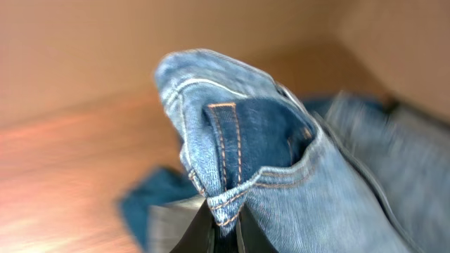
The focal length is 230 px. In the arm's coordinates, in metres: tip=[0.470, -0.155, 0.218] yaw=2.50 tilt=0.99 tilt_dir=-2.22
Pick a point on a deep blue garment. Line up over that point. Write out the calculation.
Deep blue garment: pixel (166, 187)
Going straight down, the gripper lands at: (220, 249)
Gap right in the image ≈ -0.075 m
Gap up in the image ≈ 0.074 m
Image right, in the arm's axes = (cos(yaw), sin(yaw)) = (cos(2.50), sin(2.50)) = (-0.801, 0.598)
Image up, in the arm's axes = (-sin(yaw), cos(yaw)) = (-0.598, -0.801)
Move = gap right × image right + gap up × image up = -0.075 × (-0.801, 0.598) + 0.074 × (-0.598, -0.801) = (0.016, -0.104) m
New position = tip + move = (0.470, -0.155) + (0.016, -0.104) = (0.486, -0.259) m
Length of the move = √(0.016² + (-0.104)²) = 0.105 m
Lined up to begin with (within 0.02 m)? 0.105 ≥ 0.02, so no
